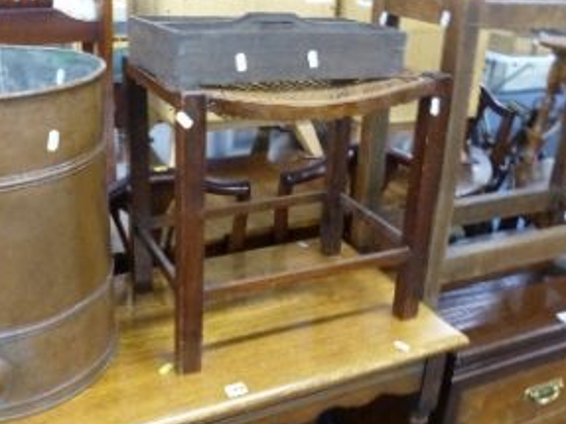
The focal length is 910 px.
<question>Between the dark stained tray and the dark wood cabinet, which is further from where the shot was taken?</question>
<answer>dark wood cabinet</answer>
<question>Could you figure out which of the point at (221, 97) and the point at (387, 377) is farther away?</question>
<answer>point at (387, 377)</answer>
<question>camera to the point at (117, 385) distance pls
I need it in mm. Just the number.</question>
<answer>1111</answer>
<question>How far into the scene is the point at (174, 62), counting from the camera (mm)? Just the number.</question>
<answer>1052</answer>
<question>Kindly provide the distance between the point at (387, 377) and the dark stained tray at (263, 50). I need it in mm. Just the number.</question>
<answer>465</answer>
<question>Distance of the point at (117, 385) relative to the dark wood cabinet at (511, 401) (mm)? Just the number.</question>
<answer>638</answer>
